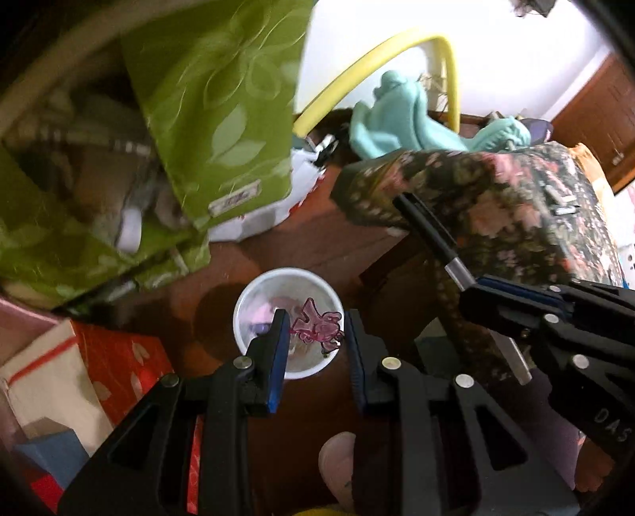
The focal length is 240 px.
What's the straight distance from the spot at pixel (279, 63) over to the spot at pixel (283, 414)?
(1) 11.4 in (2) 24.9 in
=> 2
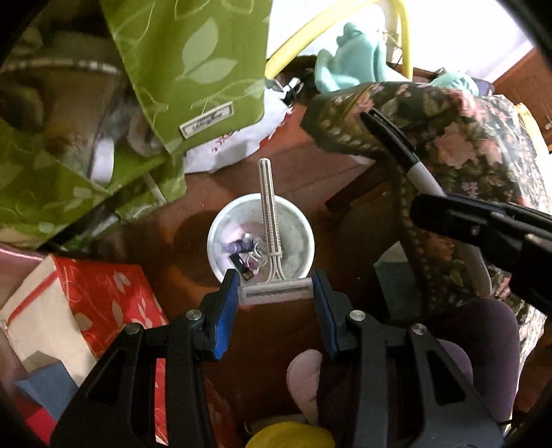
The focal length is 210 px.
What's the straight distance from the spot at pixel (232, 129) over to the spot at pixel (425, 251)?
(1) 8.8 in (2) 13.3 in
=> 2
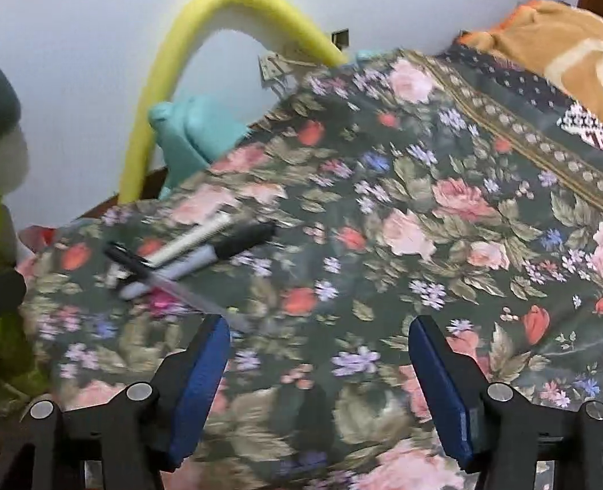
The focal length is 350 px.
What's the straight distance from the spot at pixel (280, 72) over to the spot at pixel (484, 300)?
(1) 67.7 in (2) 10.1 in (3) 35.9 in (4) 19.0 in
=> 3
